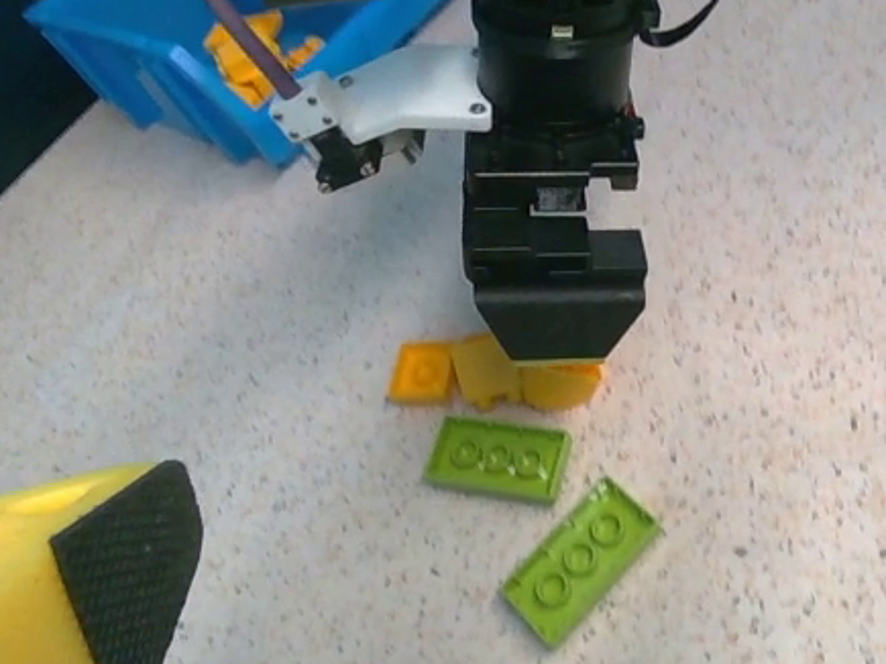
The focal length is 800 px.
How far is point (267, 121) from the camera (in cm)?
52.1
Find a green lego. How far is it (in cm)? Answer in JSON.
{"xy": [557, 585], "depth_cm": 32.0}
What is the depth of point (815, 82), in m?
0.480
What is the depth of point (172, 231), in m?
0.554
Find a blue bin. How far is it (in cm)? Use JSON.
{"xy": [141, 15], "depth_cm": 65.1}
